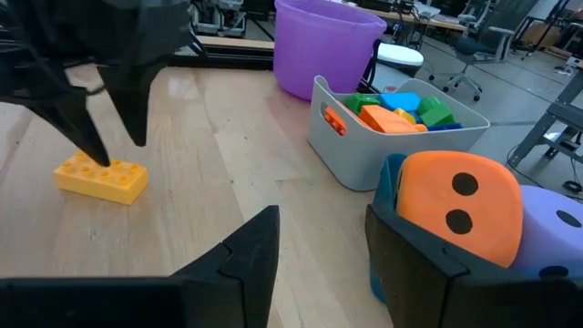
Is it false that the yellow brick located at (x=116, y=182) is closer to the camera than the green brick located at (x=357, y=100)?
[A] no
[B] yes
A

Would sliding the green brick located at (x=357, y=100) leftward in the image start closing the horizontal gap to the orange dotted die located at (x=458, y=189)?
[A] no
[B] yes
A

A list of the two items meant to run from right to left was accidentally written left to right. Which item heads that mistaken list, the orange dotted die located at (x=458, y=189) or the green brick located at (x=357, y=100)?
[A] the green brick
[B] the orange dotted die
A

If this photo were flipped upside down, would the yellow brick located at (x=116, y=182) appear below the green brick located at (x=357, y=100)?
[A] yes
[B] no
B

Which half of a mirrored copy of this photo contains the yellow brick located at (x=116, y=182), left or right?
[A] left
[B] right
B

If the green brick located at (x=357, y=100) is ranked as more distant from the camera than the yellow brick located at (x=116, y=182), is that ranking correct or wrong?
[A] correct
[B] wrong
A

